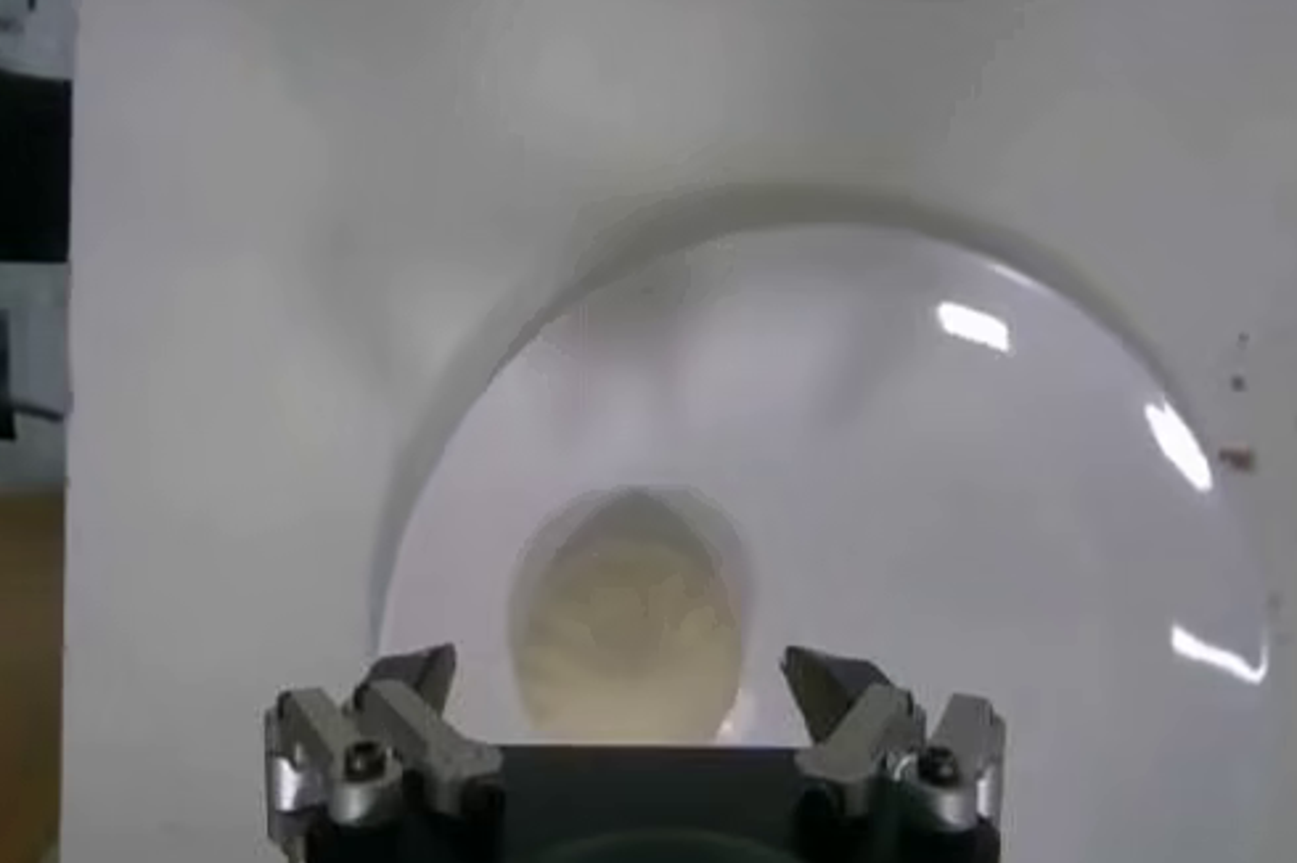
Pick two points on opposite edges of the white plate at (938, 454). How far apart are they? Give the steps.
Real size ≈ 29.4 cm
Edges: (479, 400), (1268, 700)
Size in pixels = √((1268 − 479)² + (700 − 400)²) = 844 px
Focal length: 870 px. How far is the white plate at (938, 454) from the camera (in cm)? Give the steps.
Distance = focal length × real size ÷ size in pixels = 870 × 29.4 ÷ 844 = 30.3 cm
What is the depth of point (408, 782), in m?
0.154
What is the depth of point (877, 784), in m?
0.153
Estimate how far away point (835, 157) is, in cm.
31.7
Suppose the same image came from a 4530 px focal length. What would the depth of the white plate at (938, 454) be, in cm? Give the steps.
Distance = focal length × real size ÷ size in pixels = 4530 × 29.4 ÷ 844 = 157.8 cm
